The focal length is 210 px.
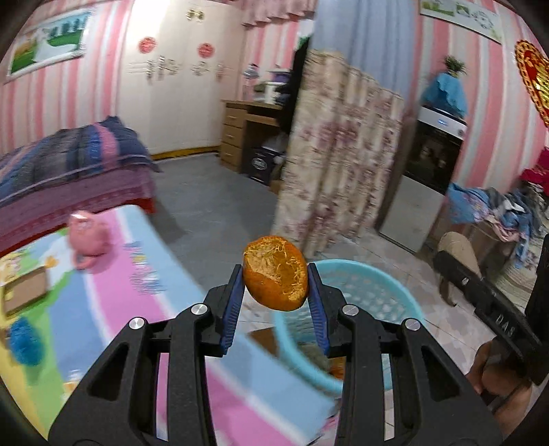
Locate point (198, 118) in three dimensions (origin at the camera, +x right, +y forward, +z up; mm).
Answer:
(-955, 2339, 1251)

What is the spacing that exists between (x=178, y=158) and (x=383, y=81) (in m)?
2.30

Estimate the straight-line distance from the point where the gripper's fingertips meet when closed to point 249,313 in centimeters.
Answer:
75.1

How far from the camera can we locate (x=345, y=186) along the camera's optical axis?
93.8 cm

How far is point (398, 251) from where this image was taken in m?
1.33

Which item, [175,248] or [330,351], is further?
[175,248]

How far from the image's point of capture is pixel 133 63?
139.2 centimetres

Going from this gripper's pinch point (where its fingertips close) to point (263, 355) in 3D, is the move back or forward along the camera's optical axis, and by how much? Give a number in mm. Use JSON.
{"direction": "forward", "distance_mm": 97}

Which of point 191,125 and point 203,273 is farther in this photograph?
point 191,125

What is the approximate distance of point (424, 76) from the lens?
3.527 ft

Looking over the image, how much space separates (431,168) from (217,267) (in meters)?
1.45

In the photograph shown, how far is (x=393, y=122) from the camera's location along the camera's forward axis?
0.93 metres

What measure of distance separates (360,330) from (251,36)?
3.21 meters

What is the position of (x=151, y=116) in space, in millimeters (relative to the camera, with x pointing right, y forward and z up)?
(-1377, 1893, 1141)

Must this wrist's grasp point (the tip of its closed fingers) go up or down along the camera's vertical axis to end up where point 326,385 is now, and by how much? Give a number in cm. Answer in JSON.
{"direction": "down", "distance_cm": 15.2}

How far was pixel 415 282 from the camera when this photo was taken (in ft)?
3.47

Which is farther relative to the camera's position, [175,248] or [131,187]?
[175,248]

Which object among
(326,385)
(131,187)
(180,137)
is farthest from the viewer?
(180,137)

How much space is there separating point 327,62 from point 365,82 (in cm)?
25.9

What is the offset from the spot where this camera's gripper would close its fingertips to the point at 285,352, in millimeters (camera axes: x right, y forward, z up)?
(14, 85, -123)

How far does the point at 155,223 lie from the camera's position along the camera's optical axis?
3.956 ft

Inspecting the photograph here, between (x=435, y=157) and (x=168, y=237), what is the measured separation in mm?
1750

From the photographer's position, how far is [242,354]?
8.67 inches

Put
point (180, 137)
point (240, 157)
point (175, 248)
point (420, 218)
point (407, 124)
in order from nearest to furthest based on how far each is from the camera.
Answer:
point (175, 248) → point (420, 218) → point (407, 124) → point (240, 157) → point (180, 137)

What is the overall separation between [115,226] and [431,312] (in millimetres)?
1408

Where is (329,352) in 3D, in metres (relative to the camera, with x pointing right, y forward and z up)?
(0.020, 0.064, -0.049)

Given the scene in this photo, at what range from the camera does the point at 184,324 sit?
0.07 metres
